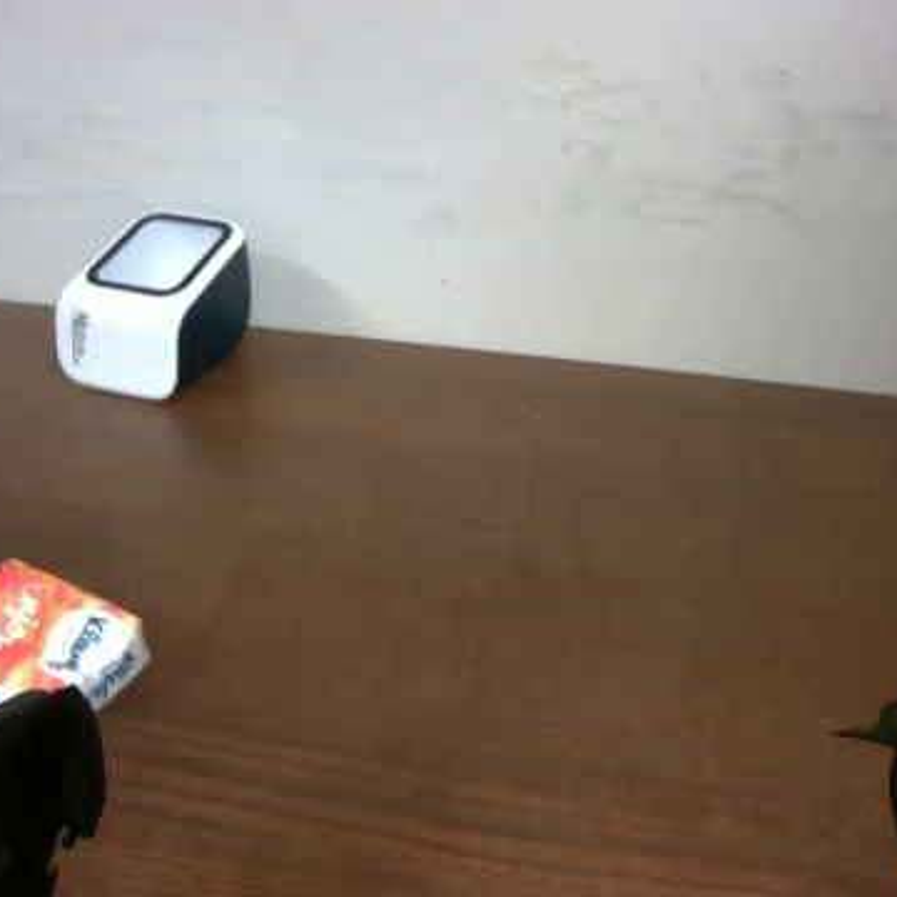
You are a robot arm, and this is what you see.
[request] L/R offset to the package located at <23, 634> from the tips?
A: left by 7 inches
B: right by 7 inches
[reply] A
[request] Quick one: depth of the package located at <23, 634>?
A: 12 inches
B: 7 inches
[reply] A
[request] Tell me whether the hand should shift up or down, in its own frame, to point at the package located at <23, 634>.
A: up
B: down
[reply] B
